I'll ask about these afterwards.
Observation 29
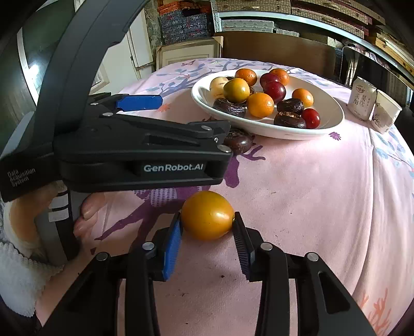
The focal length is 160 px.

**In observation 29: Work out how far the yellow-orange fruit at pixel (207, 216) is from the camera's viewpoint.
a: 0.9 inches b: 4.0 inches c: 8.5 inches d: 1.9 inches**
b

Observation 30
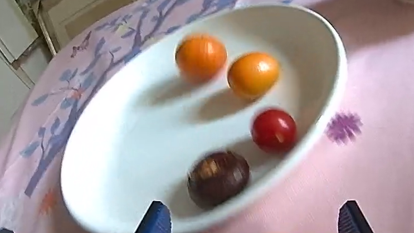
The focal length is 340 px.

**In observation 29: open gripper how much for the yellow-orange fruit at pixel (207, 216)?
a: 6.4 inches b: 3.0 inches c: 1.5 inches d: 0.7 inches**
c

